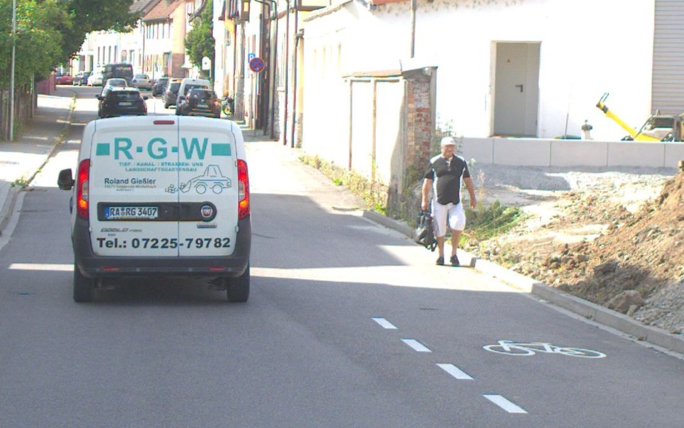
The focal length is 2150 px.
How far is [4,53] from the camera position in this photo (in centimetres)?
6690

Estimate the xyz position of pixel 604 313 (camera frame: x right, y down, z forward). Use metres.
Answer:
(2.65, 0.99, 21.84)

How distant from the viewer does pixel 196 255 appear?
20.4m

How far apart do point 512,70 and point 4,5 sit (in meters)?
26.1

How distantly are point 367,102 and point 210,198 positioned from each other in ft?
85.5

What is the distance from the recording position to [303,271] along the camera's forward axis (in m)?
25.9

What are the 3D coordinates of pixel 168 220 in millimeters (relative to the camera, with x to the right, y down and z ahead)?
(-1632, 61, 20159)

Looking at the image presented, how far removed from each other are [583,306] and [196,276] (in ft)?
15.0

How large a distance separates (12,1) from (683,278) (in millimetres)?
49411

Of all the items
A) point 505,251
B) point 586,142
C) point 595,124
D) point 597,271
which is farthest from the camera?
point 595,124

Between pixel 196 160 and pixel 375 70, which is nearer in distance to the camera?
pixel 196 160

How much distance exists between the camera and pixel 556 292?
24251 mm

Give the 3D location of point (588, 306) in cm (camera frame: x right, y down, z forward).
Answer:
(257, 96, 2260)

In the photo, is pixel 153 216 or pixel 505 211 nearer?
pixel 153 216

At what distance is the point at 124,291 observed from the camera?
20.9 metres

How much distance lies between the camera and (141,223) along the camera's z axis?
20.4 m

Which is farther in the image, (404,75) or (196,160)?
(404,75)

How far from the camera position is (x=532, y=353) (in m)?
17.7

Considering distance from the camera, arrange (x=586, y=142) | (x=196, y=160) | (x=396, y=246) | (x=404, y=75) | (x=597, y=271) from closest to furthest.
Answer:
(x=196, y=160)
(x=597, y=271)
(x=396, y=246)
(x=586, y=142)
(x=404, y=75)

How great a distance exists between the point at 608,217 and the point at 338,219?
6353mm

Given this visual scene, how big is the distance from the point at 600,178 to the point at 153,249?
17.8 metres

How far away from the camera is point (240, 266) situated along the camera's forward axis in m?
20.4

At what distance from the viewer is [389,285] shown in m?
24.6
